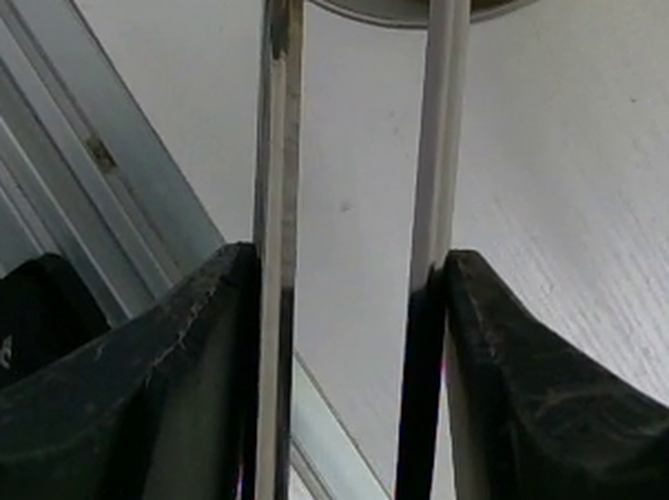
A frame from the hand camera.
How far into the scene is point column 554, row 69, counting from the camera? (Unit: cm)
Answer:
Approximately 24.6 centimetres.
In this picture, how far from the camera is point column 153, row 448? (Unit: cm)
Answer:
I'd say 8.5 centimetres.
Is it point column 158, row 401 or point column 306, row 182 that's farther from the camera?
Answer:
Point column 306, row 182 is more distant.
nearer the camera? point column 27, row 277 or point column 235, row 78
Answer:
The nearer one is point column 235, row 78.
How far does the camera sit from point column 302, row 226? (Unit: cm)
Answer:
I'd estimate 29.3 centimetres.
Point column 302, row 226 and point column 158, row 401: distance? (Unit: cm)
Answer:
approx 20.7 centimetres
